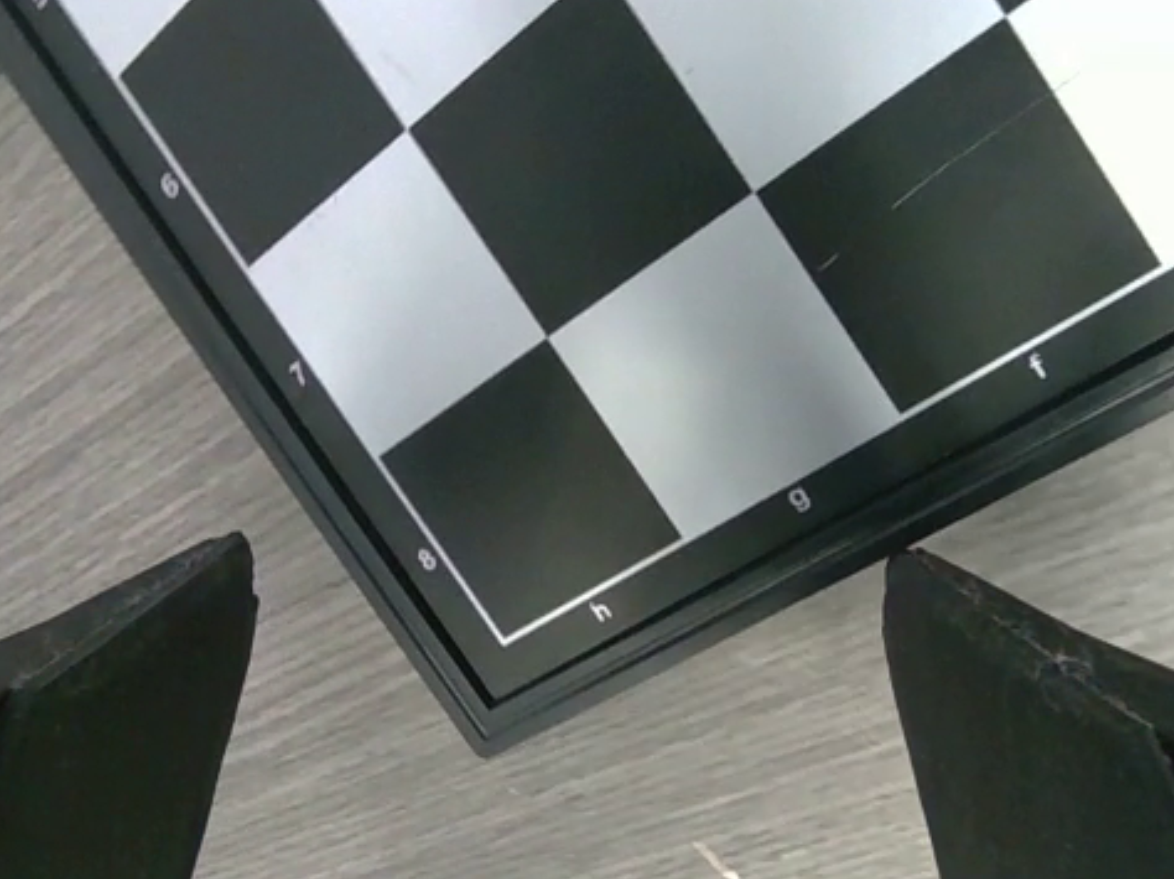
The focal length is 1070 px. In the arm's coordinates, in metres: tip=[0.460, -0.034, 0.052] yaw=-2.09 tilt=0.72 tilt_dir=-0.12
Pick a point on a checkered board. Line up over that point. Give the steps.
Checkered board: at (682, 147)
Spot straight below the gripper: (593, 547)
Offset right in the image ≈ 0.013 m
Offset up in the image ≈ 0.057 m
Image right, in the arm's axes = (cos(yaw), sin(yaw)) = (cos(-2.09), sin(-2.09)) = (-0.496, -0.868)
Image up, in the arm's axes = (-sin(yaw), cos(yaw)) = (0.868, -0.496)
Move = offset right × image right + offset up × image up = 0.013 × (-0.496, -0.868) + 0.057 × (0.868, -0.496) = (0.043, -0.040) m
New position = tip + move = (0.460, -0.034) + (0.043, -0.040) = (0.503, -0.074) m
Distance to move = √(0.043² + (-0.040)²) = 0.059 m
Lined up before moving (within 0.02 m)? 0.059 ≥ 0.02, so no
